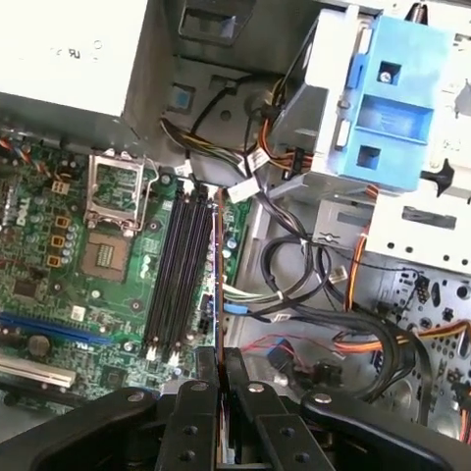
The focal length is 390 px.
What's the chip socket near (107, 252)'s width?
The chip socket near (107, 252): about 4.1 centimeters.

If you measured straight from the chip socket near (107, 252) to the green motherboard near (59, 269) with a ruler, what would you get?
approx 4.8 centimeters

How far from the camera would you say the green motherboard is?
Somewhere near 36.0 centimeters.

